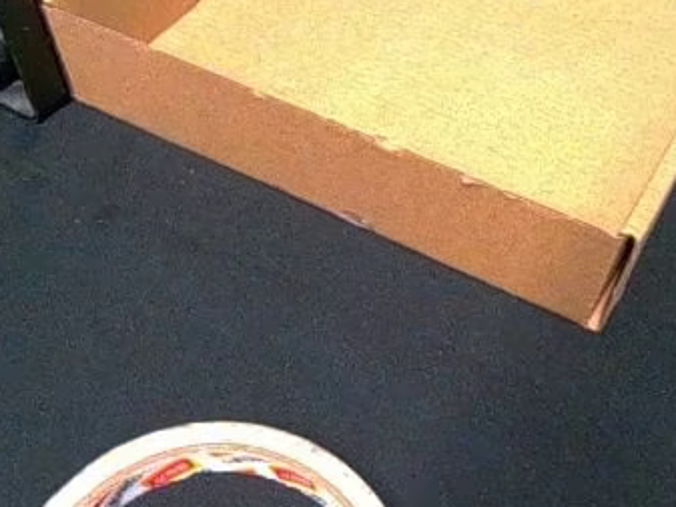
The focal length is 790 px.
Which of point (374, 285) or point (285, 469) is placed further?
point (374, 285)

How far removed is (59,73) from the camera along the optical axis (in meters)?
0.278

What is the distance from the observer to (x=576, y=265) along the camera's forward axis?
0.675 ft

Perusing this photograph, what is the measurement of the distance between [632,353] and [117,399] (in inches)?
5.56

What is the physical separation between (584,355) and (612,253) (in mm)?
34

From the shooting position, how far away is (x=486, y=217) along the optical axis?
0.695 ft

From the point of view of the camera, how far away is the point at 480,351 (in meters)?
0.216

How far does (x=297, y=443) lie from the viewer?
0.194 meters

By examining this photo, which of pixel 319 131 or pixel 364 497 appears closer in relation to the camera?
pixel 364 497

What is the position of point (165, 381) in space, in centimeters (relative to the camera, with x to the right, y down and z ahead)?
(-4.6, 3.5, 21.4)

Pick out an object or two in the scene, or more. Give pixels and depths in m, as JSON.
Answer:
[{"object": "tape", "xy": [217, 445], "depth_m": 0.196}]

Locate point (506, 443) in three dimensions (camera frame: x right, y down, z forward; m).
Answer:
(0.043, 0.049, 0.198)

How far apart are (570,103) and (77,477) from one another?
0.666 feet

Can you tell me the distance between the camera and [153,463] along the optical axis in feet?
0.629

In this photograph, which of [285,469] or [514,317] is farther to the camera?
[514,317]

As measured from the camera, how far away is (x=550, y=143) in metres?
0.268

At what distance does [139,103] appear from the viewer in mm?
269

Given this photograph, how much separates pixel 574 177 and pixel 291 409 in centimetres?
12.2
